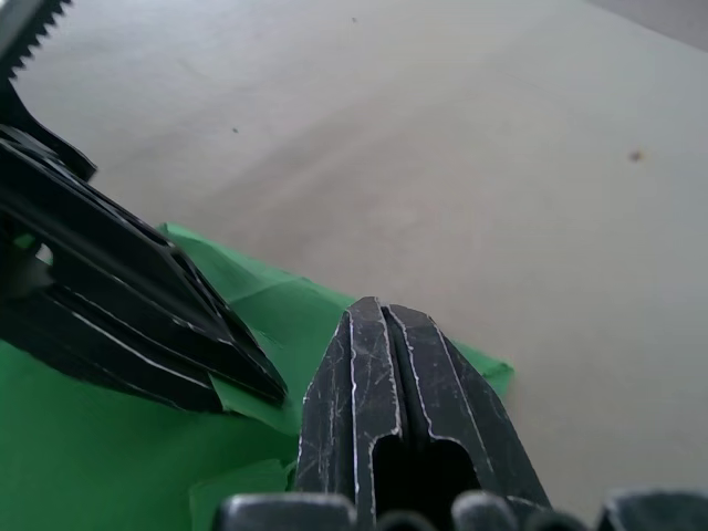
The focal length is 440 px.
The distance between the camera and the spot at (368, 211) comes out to 16.6 centimetres.
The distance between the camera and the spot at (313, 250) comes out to 15.4 centimetres.
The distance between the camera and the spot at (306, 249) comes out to 15.4 centimetres.
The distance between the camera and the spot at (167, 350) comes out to 9.1 centimetres.
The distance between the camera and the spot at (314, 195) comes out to 17.0 centimetres.
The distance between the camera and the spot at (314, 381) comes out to 7.1 centimetres.
